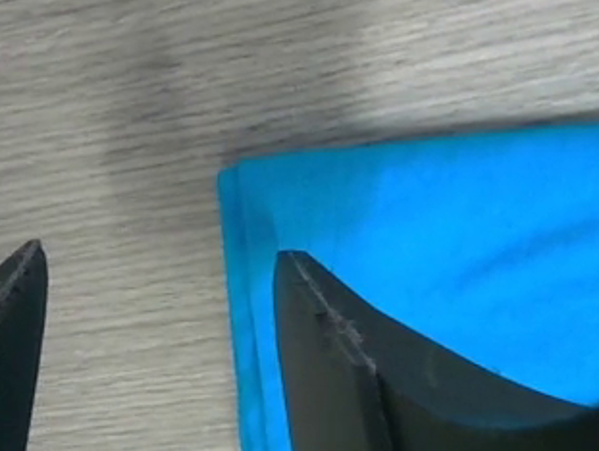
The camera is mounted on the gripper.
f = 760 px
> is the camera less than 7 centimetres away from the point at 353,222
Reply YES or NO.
NO
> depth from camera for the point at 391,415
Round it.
0.08 metres
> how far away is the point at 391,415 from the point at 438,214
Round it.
0.10 metres
